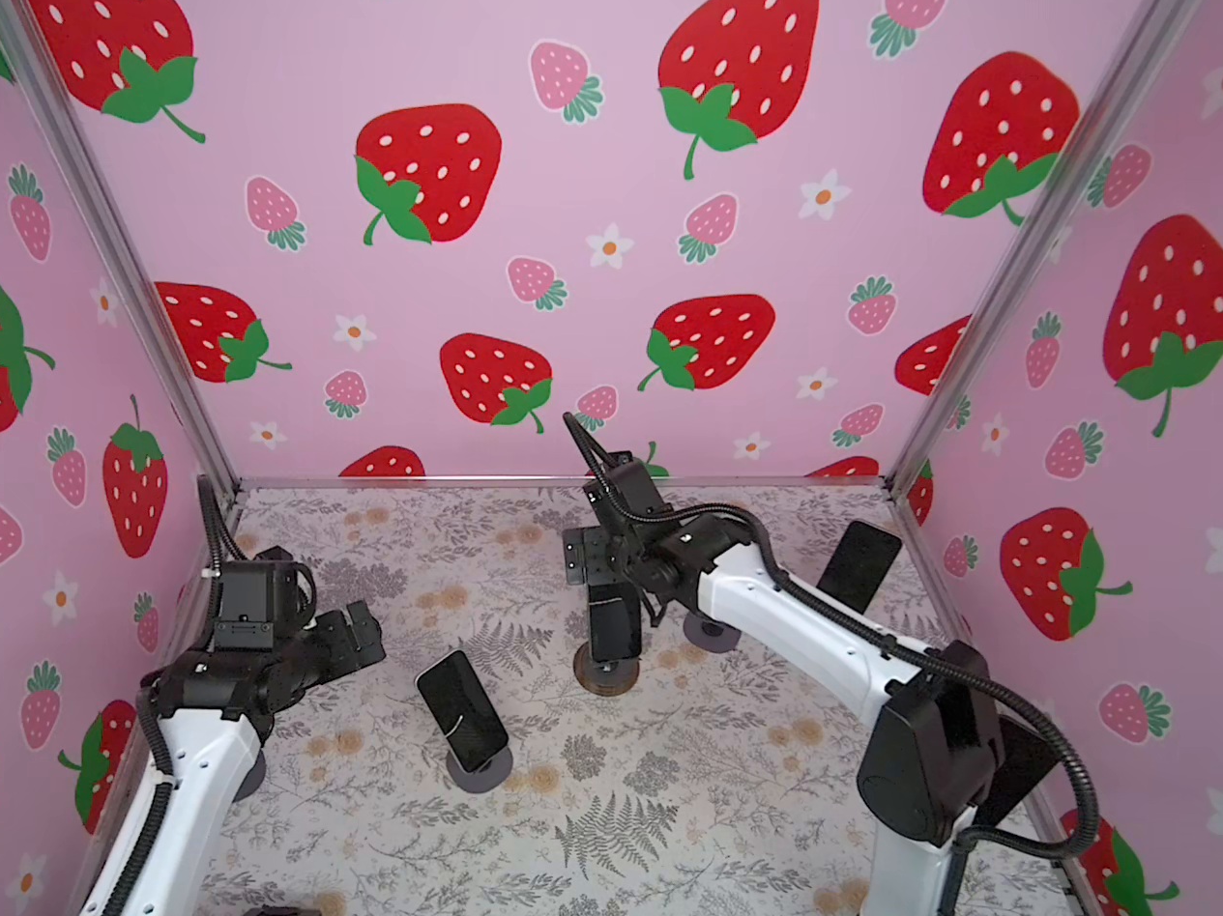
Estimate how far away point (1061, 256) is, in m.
0.910
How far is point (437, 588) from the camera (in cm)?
109.6
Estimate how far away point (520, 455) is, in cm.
123.1
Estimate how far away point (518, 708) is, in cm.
96.7
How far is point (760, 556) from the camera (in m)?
0.600
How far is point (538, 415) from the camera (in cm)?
116.9
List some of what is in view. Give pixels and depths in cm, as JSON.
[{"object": "grey stand", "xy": [480, 780], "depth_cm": 89.9}]
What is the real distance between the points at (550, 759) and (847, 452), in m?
0.752
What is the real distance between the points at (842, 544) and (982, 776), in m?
0.453
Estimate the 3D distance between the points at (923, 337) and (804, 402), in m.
0.187
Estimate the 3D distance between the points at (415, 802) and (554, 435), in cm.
62.7
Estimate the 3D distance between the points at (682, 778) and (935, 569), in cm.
61.1
